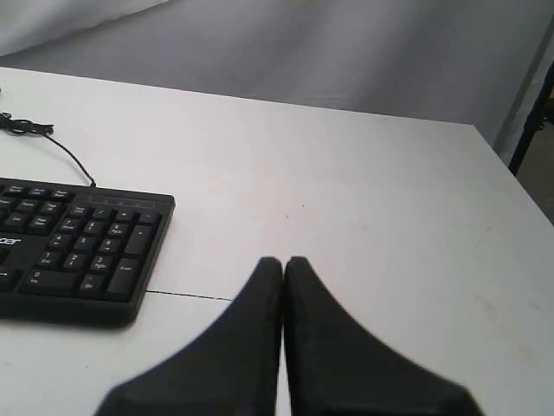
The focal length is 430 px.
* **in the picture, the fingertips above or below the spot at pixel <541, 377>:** Above.
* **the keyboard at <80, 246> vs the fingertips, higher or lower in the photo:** Higher.
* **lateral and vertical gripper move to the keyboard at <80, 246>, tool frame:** 14.9 cm to the left; 8.1 cm down.
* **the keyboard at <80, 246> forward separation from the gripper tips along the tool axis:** 19.3 cm.
